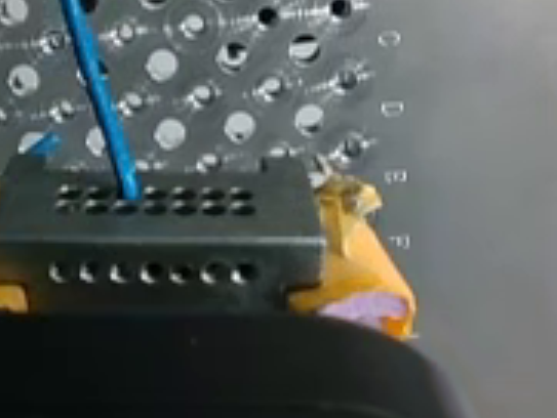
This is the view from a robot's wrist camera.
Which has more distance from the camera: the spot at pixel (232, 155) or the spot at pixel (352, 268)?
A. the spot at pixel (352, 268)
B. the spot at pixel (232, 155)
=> B
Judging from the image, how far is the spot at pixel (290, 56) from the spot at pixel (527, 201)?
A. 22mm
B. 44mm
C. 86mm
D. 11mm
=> C
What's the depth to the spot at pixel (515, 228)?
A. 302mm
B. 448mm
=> A
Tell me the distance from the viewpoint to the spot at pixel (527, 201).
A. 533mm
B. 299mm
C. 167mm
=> B
